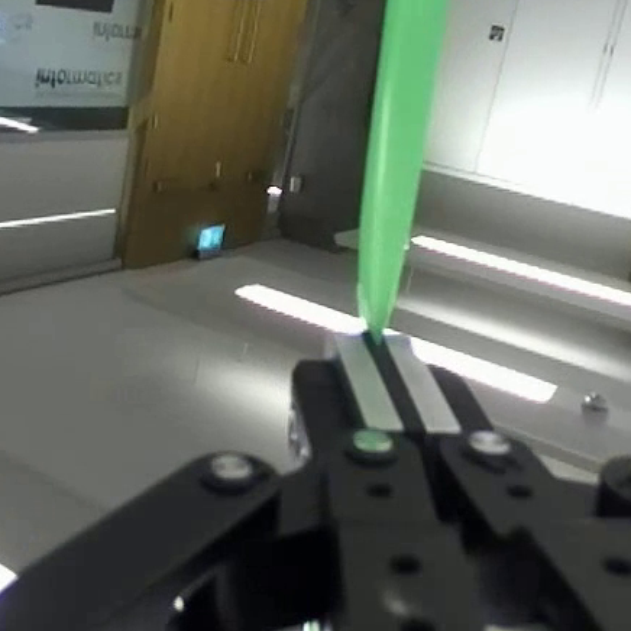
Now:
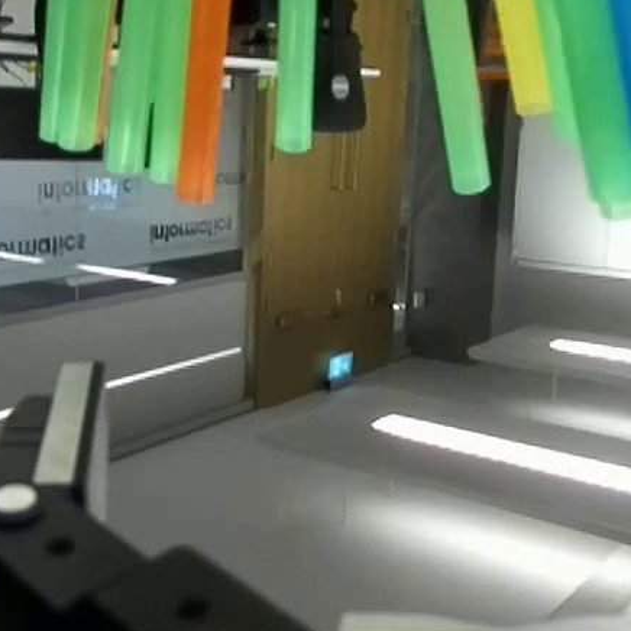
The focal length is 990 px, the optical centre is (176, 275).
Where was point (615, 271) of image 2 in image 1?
[483, 177]
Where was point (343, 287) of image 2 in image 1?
[224, 161]
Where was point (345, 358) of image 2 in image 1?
[216, 231]
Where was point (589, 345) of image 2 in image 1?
[447, 244]
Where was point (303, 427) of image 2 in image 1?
[169, 288]
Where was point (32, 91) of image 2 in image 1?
out of view
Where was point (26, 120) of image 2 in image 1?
out of view
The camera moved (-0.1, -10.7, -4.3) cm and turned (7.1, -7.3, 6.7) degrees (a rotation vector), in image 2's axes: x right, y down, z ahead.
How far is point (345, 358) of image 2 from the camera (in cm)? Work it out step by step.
In image 1: (216, 231)
Lens distortion: small
With the camera's turn undone = (216, 231) rotated by (-7.1, 7.3, -6.7) degrees = (345, 342)
Shift in y = 342 - 358 = -16 px
Pixels from centre = 342 - 275 = 67 px
Depth = (focal length · move down - pixels from centre · move ahead) / shift = (990 · (-10.7) - 67 · (-4.3)) / (-16) = (-10593 - (-288.1)) / (-16) = -10304.9 / (-16) = 644.1 cm
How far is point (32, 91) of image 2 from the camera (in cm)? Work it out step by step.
In image 1: out of view, so can't triangulate
Depth by eye ≈ 423.1 cm
